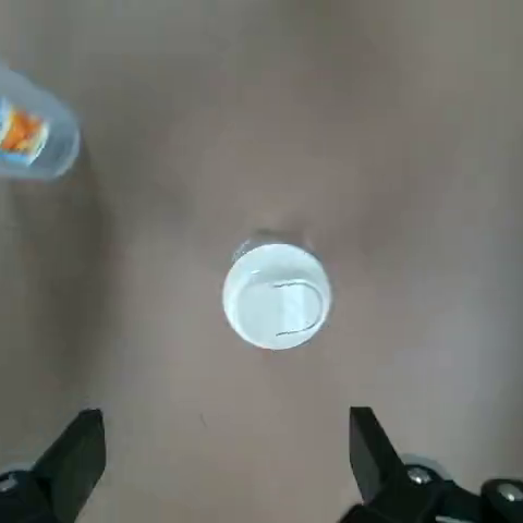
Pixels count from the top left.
Prompt: Ignore everything else; how wide is the white cap? No need to be exact. Reply in plain English.
Response: Side to side, the width of the white cap is about 56 mm.

Prompt: How far off is the white cap from whoever took this picture? No need to be exact. Reply in plain English.
Response: The camera sees the white cap at a depth of 202 mm.

